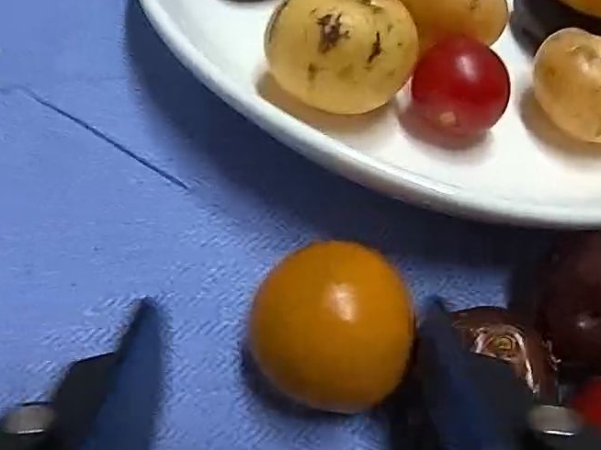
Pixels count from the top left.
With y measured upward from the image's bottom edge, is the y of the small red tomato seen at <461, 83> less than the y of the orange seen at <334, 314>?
no
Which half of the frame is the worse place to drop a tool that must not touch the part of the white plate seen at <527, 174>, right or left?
right
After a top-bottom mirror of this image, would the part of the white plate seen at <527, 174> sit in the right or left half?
right
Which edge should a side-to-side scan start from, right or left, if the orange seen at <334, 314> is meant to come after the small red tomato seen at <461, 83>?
right
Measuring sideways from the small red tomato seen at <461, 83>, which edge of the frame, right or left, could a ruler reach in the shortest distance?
right
